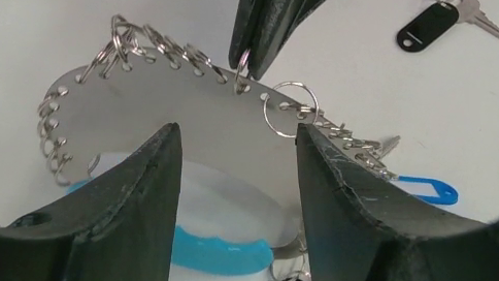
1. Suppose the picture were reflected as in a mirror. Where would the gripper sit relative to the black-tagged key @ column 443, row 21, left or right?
Right.
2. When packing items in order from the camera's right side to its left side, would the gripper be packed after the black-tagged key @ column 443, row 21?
Yes.
